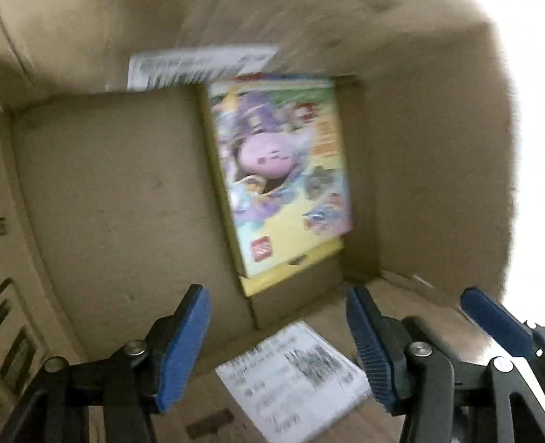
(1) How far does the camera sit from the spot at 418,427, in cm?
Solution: 4.6
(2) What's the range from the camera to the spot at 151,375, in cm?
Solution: 6.8
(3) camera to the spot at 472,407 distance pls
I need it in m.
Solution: 0.056
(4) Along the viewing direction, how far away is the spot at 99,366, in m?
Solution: 0.068
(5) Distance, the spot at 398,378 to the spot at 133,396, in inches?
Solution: 2.6
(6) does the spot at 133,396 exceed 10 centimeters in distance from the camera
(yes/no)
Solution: No
